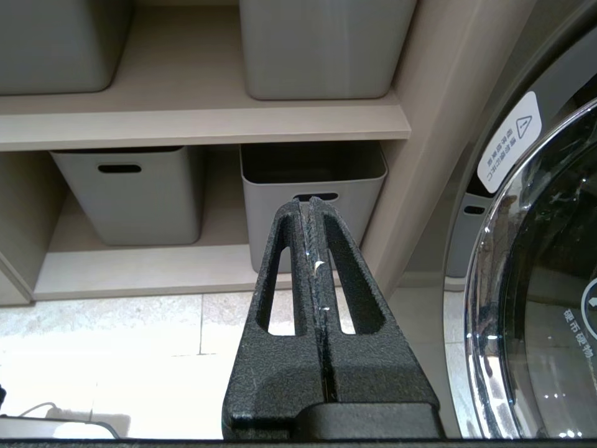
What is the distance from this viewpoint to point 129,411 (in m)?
0.739

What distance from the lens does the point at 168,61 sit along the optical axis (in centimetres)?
69.8

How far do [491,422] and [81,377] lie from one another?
0.720 metres

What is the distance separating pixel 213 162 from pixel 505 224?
2.807 feet

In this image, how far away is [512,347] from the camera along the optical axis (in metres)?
0.449

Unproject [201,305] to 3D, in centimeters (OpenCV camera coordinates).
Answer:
(-22.2, 18.4, 89.4)

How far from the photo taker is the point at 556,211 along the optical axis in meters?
0.368

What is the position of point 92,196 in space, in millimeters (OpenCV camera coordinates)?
(-406, -55, 762)

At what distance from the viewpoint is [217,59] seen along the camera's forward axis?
2.329 ft

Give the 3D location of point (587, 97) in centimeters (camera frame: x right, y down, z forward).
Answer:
(21.4, -9.4, 31.0)

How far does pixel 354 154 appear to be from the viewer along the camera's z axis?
82.3cm

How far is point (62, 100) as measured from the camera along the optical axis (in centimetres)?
60.1

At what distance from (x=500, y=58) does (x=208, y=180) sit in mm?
774

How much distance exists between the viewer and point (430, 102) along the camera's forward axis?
1.780 feet

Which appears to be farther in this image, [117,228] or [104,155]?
[117,228]

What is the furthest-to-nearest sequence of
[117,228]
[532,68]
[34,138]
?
[117,228] → [34,138] → [532,68]

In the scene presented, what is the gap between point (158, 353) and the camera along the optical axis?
817 millimetres

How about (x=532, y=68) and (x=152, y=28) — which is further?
(x=152, y=28)

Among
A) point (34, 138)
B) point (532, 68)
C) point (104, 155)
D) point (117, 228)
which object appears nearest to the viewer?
point (532, 68)

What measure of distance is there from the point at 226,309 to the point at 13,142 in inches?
20.77

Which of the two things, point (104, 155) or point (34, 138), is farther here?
point (104, 155)

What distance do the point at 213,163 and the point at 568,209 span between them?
35.62 inches

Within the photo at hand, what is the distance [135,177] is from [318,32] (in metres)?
0.421
